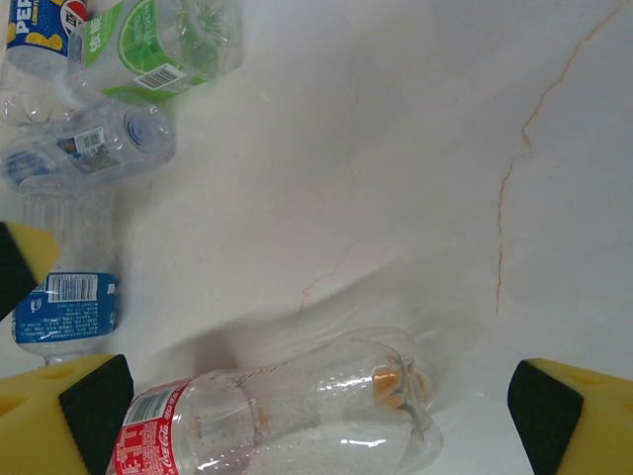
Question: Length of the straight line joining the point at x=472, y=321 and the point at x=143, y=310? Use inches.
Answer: 9.2 in

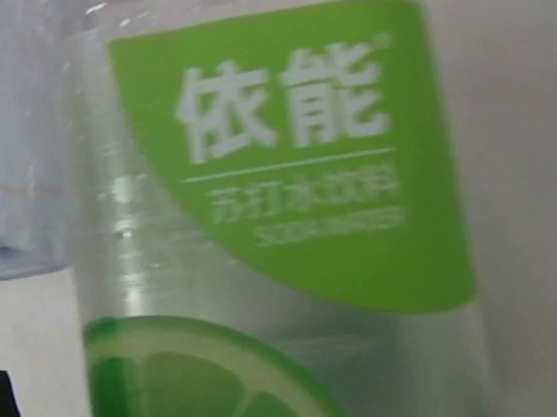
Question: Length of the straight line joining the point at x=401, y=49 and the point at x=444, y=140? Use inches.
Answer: 0.6 in

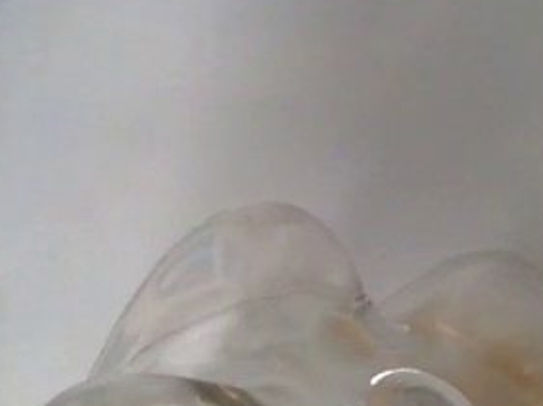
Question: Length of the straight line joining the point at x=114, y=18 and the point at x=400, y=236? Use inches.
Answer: 3.3 in

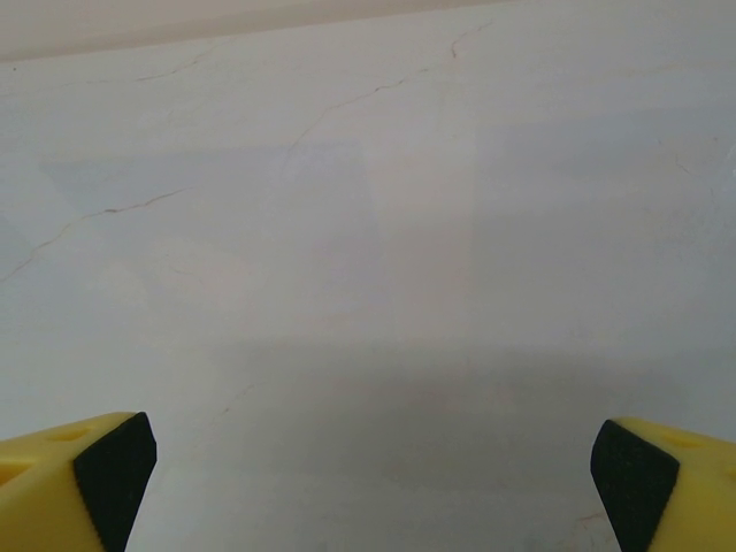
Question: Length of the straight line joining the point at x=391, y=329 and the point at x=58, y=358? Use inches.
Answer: 6.1 in

